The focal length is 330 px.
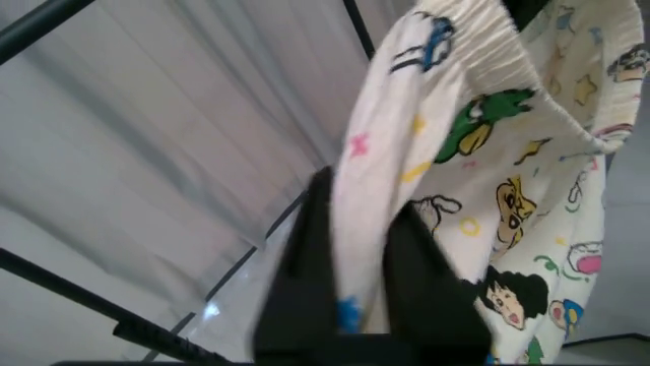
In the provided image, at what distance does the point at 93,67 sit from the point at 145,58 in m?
0.161

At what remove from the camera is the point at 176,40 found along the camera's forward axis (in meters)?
1.172

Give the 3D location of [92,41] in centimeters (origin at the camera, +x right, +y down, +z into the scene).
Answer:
(-73.3, -45.1, 103.2)

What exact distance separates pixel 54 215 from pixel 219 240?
0.626m

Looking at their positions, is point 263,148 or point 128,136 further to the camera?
point 263,148

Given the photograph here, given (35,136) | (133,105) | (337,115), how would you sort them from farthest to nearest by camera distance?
1. (337,115)
2. (133,105)
3. (35,136)

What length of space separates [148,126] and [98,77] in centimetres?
21.8

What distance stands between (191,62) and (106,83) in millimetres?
296

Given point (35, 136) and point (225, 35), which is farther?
point (225, 35)

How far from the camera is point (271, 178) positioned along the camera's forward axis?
1.602 metres

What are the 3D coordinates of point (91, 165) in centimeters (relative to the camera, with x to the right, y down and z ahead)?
(-80.3, -6.3, 112.8)

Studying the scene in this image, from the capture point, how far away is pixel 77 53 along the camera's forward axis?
1.019 metres

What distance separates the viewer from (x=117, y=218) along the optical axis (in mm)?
1234

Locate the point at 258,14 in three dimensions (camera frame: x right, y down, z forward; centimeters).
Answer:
(-25.7, -66.3, 128.9)

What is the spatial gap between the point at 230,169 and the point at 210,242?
0.350 meters

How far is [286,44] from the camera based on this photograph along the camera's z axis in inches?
55.37

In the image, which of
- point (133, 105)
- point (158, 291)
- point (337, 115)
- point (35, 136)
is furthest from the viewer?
point (337, 115)

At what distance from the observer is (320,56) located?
1540 millimetres

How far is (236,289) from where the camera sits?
59.80 inches

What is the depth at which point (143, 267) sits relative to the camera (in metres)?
1.343

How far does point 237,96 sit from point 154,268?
2.631 feet

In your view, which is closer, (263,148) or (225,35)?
(225,35)

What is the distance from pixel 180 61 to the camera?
1.207 metres
